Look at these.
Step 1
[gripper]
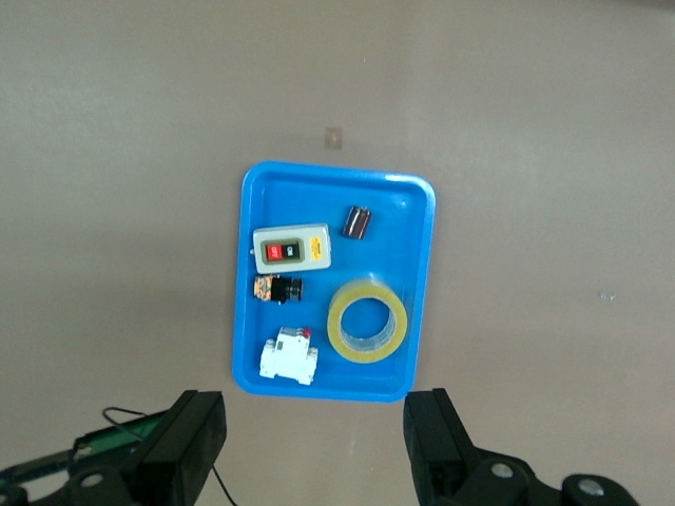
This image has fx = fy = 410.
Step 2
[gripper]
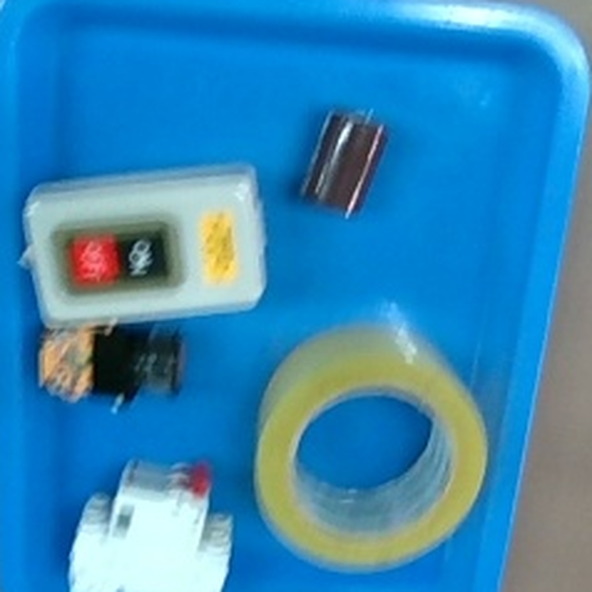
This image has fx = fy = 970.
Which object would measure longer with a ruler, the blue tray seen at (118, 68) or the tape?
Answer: blue tray
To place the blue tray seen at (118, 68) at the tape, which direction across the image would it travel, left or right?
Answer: right
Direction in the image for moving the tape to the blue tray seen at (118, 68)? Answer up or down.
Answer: up
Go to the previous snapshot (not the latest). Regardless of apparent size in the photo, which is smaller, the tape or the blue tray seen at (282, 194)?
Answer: tape
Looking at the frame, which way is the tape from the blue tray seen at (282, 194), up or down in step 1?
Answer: down
